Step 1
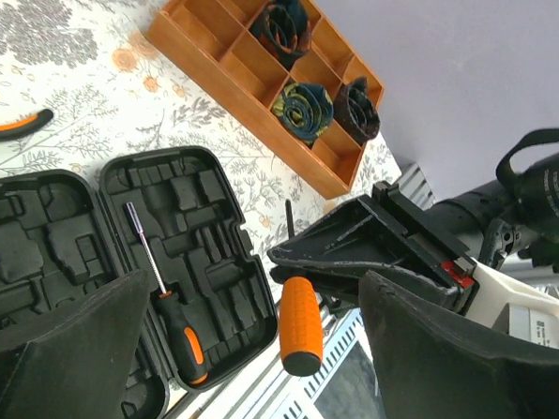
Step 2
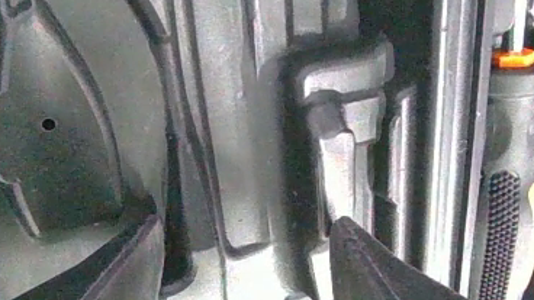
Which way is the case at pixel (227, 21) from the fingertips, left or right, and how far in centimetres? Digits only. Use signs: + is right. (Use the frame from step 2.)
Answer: -0.4
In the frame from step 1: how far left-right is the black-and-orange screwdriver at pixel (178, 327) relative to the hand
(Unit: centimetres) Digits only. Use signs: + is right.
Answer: -8.0
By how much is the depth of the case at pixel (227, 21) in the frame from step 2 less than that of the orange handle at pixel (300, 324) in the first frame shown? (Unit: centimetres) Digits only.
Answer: 7.0
